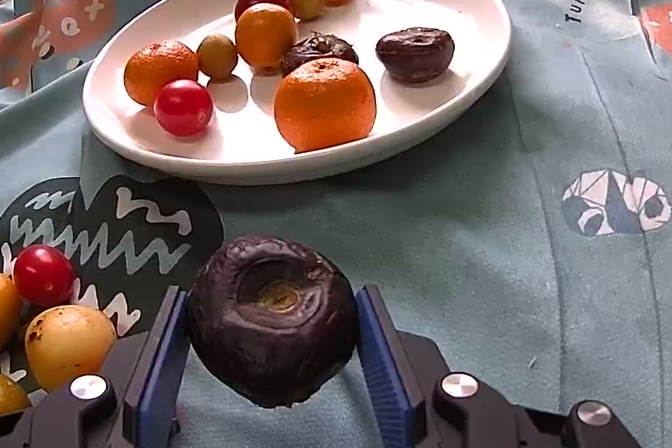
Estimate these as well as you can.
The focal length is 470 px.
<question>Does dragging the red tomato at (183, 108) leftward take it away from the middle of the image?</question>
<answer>Yes</answer>
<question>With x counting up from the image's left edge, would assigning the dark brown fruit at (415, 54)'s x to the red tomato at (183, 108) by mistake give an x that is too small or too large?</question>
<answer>Too large</answer>
